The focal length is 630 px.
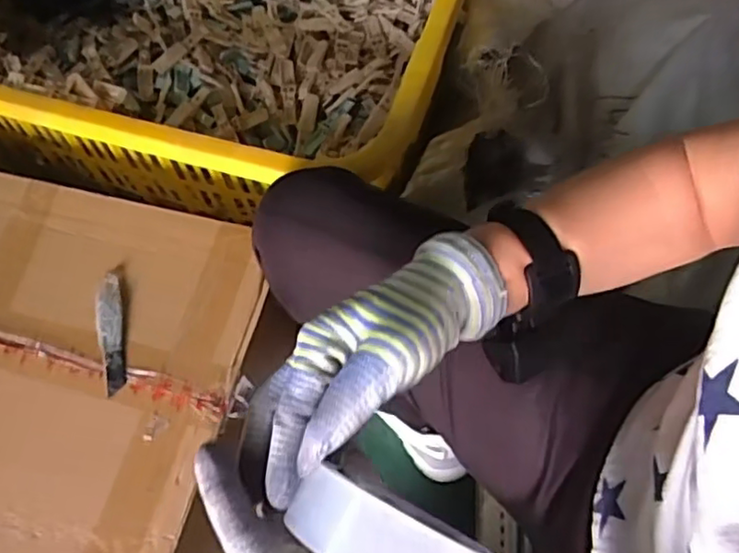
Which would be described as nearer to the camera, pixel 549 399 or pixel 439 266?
pixel 439 266

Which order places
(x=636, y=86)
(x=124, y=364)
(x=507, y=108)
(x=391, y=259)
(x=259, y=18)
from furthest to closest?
(x=259, y=18) → (x=636, y=86) → (x=507, y=108) → (x=124, y=364) → (x=391, y=259)

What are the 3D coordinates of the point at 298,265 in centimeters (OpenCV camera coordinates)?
(-6.0, -1.0, 53.1)

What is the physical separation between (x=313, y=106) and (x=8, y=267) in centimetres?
43.3

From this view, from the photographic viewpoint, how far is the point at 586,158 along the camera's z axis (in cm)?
81.6

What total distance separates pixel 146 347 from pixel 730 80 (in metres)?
0.78

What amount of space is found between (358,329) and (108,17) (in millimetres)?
849

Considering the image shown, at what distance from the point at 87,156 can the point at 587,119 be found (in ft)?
2.20

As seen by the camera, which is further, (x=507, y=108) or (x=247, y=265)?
(x=507, y=108)

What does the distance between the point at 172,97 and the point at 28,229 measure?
1.066 ft

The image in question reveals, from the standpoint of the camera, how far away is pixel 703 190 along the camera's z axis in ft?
1.23

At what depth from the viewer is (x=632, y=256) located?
0.40 meters

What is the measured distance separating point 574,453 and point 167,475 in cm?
33.7

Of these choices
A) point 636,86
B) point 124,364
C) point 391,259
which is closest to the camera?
point 391,259

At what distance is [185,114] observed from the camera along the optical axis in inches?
35.14

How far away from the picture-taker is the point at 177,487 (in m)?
0.55

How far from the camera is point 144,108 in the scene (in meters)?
0.88

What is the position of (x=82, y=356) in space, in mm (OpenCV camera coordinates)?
(-271, 74, 600)

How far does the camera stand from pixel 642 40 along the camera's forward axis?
827 mm

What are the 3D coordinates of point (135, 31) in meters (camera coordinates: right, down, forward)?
(-0.350, -0.366, 0.905)

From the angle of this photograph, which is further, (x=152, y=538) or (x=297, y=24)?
(x=297, y=24)

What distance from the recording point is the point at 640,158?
1.287ft

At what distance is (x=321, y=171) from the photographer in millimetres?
546
